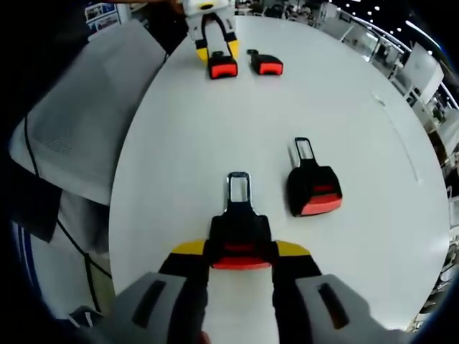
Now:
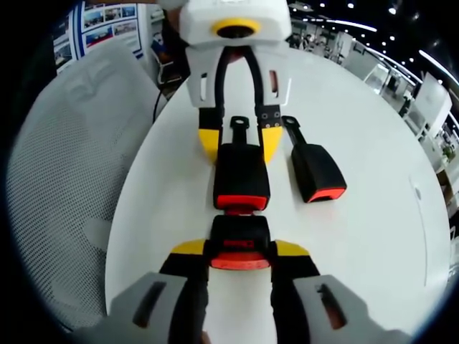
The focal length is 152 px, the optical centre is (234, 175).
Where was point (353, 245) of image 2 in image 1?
[302, 96]
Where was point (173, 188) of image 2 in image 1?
[183, 79]
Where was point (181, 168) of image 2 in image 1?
[187, 73]
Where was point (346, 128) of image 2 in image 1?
[300, 56]
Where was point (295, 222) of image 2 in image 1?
[255, 82]
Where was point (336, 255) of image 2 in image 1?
[287, 97]
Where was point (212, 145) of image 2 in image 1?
[204, 57]
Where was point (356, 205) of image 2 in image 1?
[301, 82]
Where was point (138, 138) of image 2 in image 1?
[153, 73]
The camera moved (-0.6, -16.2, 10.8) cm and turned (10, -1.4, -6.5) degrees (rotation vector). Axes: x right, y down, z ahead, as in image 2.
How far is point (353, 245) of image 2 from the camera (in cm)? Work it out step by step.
Match in image 1: (302, 96)
Lens distortion: too large to triangulate
Depth ~ 12.1 cm
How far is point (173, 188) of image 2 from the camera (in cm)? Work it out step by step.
Match in image 1: (183, 79)
Lens distortion: too large to triangulate
Depth ~ 15.7 cm
